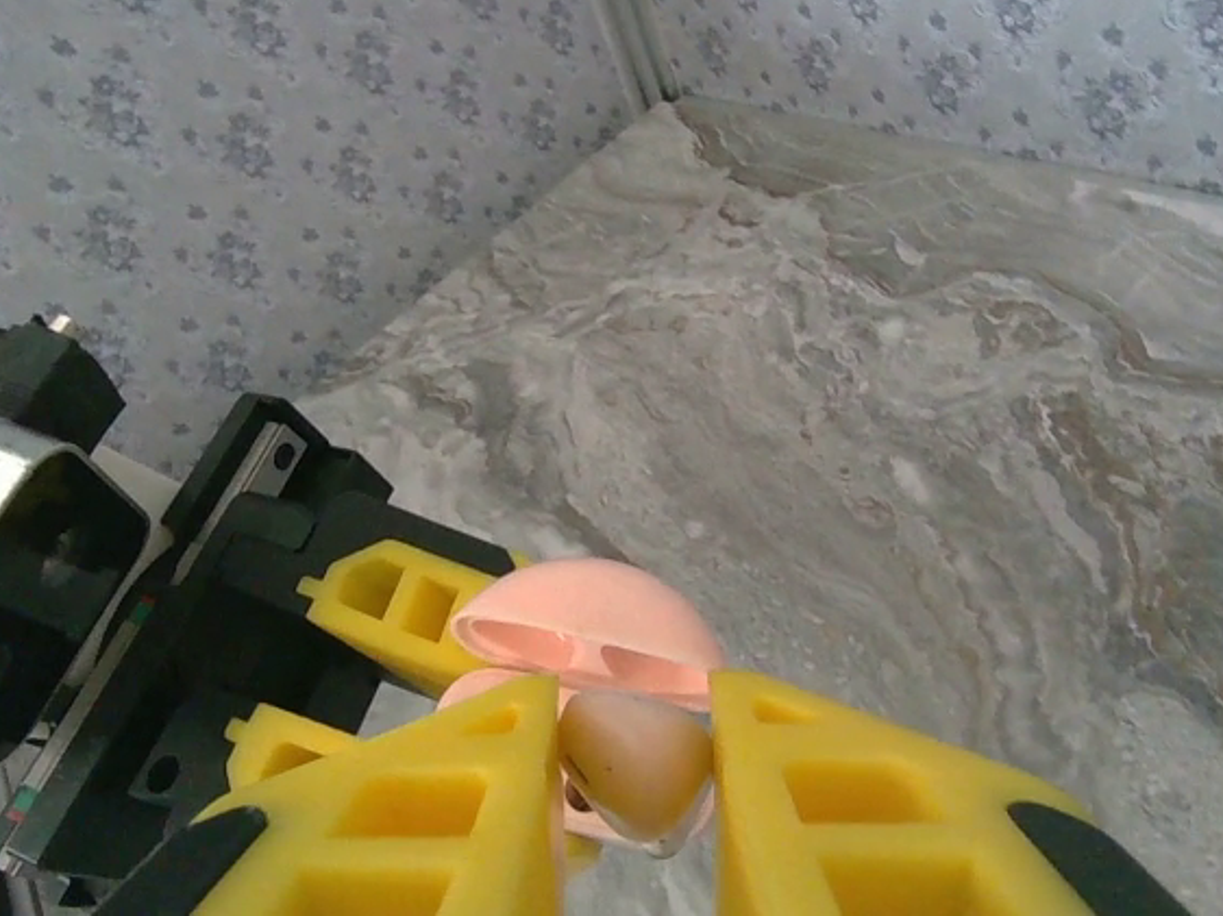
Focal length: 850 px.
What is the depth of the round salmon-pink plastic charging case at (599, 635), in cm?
14.3
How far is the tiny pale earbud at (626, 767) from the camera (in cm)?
8.4
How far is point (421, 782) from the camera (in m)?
0.071
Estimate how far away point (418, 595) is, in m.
0.159
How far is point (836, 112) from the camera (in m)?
0.703
